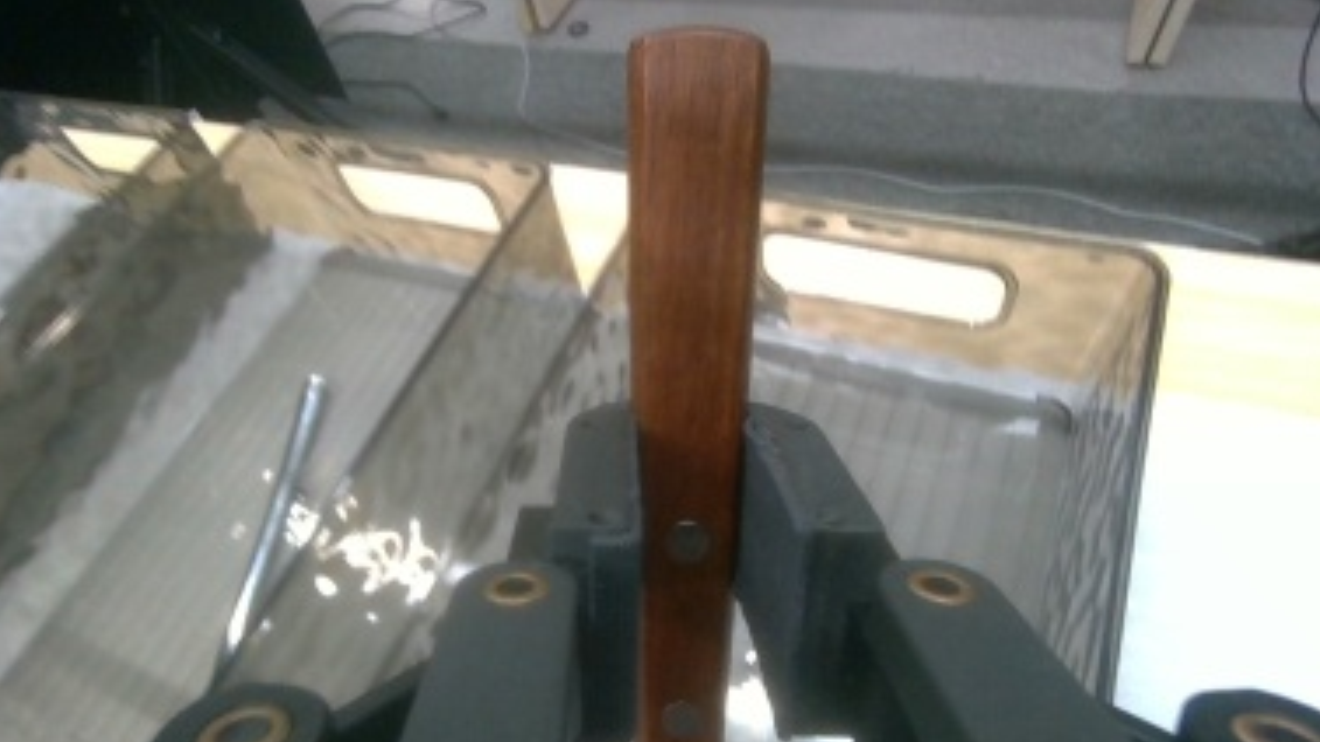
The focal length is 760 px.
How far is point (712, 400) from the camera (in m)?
0.086
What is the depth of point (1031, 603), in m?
0.236
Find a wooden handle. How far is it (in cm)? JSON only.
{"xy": [698, 68], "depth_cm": 7.7}
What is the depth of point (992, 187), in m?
1.272
